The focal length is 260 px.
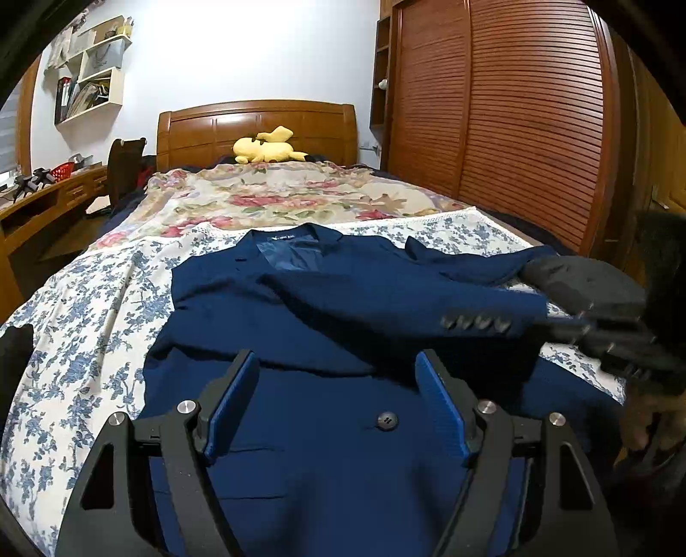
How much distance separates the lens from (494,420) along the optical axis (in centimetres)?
6.1

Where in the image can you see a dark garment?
[578,279]

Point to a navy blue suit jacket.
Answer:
[343,300]

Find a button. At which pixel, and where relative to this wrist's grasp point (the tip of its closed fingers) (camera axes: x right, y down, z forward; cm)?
(386,420), offset (4.2, 7.4, 6.9)

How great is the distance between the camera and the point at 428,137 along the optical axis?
1147 millimetres

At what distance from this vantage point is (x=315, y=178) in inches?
50.67

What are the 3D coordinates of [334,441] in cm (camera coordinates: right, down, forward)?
(-0.2, 11.9, 18.4)

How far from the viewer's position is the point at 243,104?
4.387 feet

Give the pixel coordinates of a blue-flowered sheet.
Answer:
(86, 300)

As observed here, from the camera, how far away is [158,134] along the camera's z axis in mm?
1198

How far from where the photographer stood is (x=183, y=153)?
1.31 m

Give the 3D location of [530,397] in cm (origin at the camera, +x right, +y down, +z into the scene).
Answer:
(20.5, 11.4, 20.8)

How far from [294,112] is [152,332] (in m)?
1.72

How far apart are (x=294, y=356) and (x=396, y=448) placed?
13.5cm

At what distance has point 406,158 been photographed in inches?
53.24

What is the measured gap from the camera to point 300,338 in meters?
0.28

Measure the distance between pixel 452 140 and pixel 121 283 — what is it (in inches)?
51.20

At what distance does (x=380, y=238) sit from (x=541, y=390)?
1.351 ft

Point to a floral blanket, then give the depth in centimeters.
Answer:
(279, 197), 94.3 centimeters

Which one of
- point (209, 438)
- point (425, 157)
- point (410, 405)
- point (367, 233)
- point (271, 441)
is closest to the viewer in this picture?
point (209, 438)

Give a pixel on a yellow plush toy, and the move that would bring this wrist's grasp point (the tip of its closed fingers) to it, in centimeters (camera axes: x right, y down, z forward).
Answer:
[266, 145], offset (-41.7, -89.3, 123.8)

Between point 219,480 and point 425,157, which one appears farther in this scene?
point 425,157

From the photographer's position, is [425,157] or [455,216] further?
[425,157]
